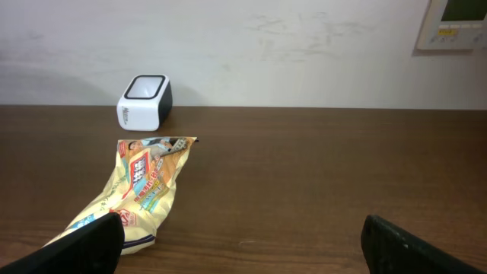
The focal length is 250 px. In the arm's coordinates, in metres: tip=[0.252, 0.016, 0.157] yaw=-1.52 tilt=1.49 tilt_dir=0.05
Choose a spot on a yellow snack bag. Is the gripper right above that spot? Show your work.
Yellow snack bag: pixel (135, 196)
Where the gripper would land: below the picture
Error right in the picture ≈ -0.137 m
Error up in the picture ≈ 0.166 m
Picture right, in the arm's axes = (cos(yaw), sin(yaw)) = (cos(-1.52), sin(-1.52)) = (0.051, -0.999)
Picture up, in the arm's axes = (-sin(yaw), cos(yaw)) = (0.999, 0.051)
Move = error right * picture right + error up * picture up = -0.137 * (0.051, -0.999) + 0.166 * (0.999, 0.051) = (0.159, 0.145) m
Target = tip + move = (0.252, 0.016) + (0.159, 0.145) = (0.411, 0.161) m
Length of the move = sqrt(0.159^2 + 0.145^2) = 0.215 m
Lined up (within 0.02 m)? 0.215 >= 0.02, so no
